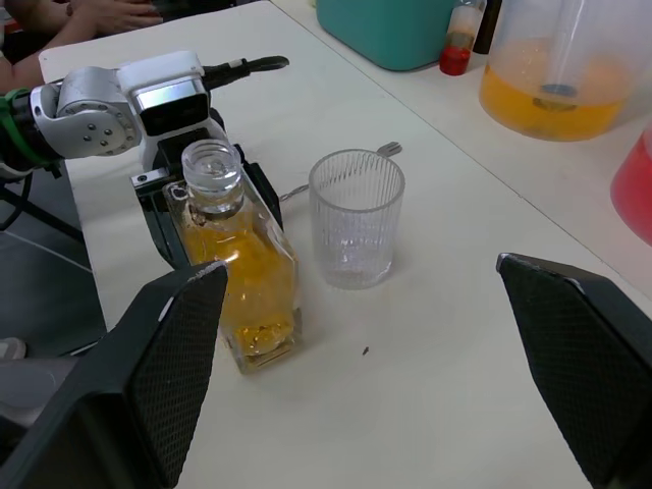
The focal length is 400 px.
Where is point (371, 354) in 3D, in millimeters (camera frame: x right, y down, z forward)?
(34, 86, 298)

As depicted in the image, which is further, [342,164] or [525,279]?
[342,164]

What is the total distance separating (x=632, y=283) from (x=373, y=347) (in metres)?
0.234

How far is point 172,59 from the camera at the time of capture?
0.266m

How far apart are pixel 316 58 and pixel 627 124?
16.75 inches

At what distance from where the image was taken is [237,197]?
20.6 centimetres

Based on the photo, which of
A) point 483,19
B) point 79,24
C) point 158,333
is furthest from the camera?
point 79,24

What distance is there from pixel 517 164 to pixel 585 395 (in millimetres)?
421

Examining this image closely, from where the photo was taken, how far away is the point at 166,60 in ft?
0.868

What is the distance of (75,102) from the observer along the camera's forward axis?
28.8 centimetres

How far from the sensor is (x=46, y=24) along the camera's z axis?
3.072 ft

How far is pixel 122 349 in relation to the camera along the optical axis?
0.203ft

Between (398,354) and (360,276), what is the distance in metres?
0.069

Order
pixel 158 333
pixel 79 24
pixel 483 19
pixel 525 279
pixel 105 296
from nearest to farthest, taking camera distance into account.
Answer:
1. pixel 158 333
2. pixel 525 279
3. pixel 105 296
4. pixel 483 19
5. pixel 79 24

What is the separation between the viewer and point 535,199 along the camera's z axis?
405 millimetres

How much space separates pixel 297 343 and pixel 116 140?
0.706 feet

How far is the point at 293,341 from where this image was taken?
300 millimetres

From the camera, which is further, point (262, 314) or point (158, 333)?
point (262, 314)

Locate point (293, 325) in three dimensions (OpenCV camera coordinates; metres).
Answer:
(-0.022, 0.060, 0.277)

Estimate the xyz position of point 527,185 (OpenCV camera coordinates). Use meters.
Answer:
(0.213, -0.056, 0.418)

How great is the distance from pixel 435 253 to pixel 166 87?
252 millimetres

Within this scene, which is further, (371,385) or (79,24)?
(79,24)

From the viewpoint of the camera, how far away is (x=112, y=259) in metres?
0.352
